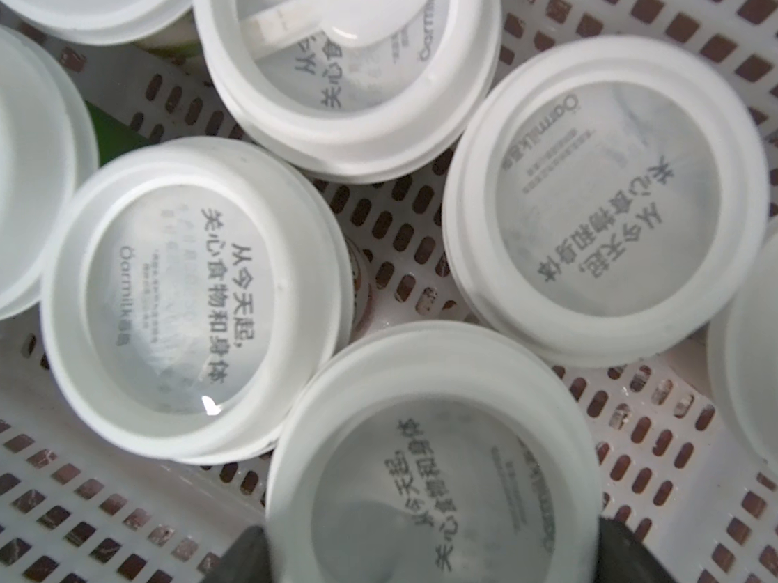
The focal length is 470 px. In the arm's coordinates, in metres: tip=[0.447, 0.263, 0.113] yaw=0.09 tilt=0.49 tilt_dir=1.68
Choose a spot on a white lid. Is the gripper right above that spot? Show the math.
White lid: pixel (605, 185)
Going straight down, the gripper lands at: (441, 536)
Error right in the picture ≈ 0.038 m
Error up in the picture ≈ 0.071 m
Picture right, in the arm's axes = (cos(yaw), sin(yaw)) = (cos(0.09), sin(0.09)) = (0.996, 0.090)
Picture up, in the arm's axes = (-sin(yaw), cos(yaw)) = (-0.090, 0.996)
Move = error right × picture right + error up × picture up = 0.038 × (0.996, 0.090) + 0.071 × (-0.090, 0.996) = (0.031, 0.074) m
Target = tip + move = (0.447, 0.263) + (0.031, 0.074) = (0.478, 0.337) m
Length of the move = √(0.031² + 0.074²) = 0.080 m
Lined up (within 0.02 m)? 0.080 ≥ 0.02, so no
